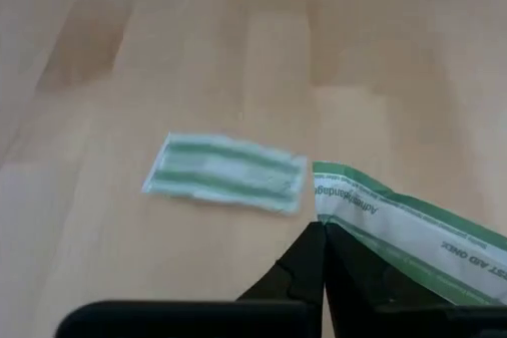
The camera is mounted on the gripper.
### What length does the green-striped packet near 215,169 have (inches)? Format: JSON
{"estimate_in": 3.5}

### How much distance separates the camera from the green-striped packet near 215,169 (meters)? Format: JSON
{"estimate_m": 0.192}

